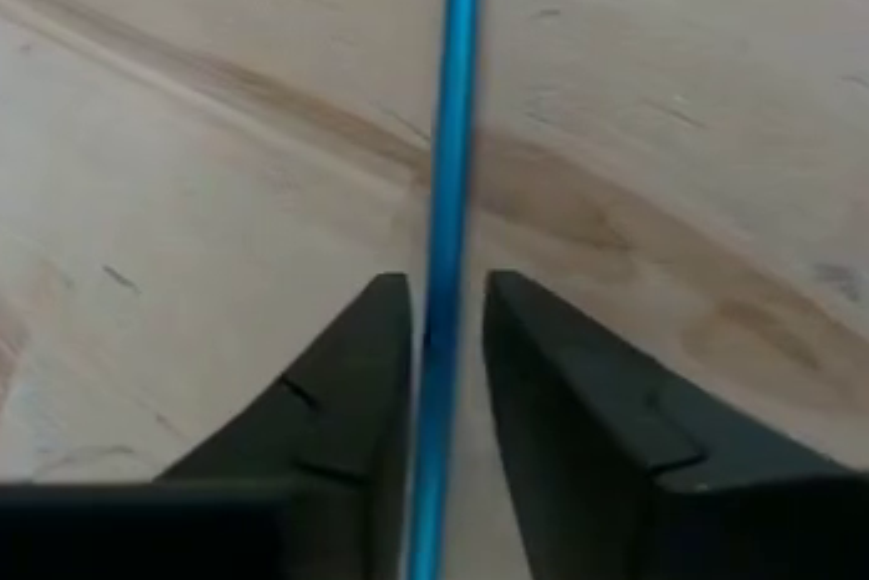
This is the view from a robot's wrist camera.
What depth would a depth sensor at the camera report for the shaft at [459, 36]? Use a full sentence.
The camera sees the shaft at [459, 36] at a depth of 11.3cm.
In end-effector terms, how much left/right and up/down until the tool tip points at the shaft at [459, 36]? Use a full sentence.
Pointing the fingers straight at the shaft at [459, 36] calls for a shift of 0.1cm left and 3.4cm up.
